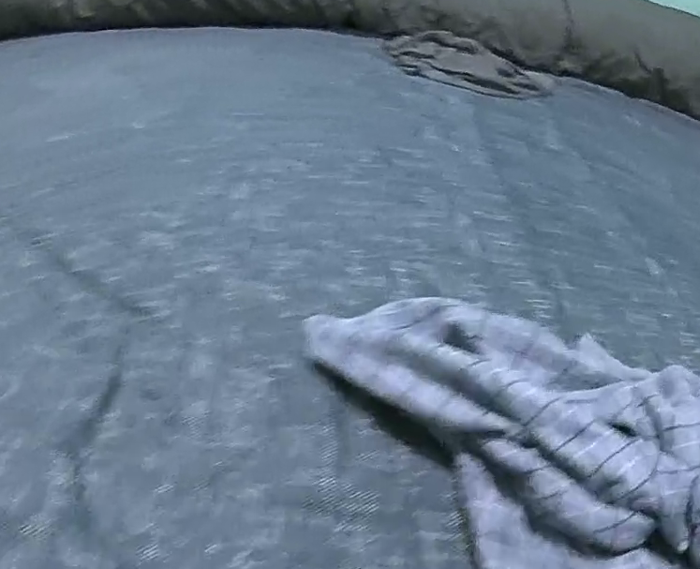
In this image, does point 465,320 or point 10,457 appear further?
point 465,320

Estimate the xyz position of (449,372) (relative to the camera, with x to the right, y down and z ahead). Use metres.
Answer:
(0.038, 0.034, 0.221)

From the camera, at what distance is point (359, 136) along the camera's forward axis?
18.47 inches

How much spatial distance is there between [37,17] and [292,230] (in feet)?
2.265

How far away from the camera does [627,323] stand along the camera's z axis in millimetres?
313

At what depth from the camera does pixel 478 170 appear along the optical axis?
45.5cm

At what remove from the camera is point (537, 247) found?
365 mm

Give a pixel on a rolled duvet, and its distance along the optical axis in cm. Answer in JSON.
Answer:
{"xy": [429, 4], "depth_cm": 75.2}

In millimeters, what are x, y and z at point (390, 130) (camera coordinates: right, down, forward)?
(31, -133, 492)

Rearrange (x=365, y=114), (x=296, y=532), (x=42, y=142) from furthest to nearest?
(x=365, y=114)
(x=42, y=142)
(x=296, y=532)

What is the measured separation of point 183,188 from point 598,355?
0.855 feet

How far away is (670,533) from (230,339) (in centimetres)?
19.7

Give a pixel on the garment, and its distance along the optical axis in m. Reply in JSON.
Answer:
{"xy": [617, 482], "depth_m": 0.180}

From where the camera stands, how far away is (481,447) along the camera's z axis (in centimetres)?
20.8

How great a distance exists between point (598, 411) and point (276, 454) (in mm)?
121

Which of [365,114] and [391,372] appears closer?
[391,372]

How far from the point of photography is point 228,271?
0.293m

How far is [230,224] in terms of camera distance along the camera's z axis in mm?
328

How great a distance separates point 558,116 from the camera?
654 mm
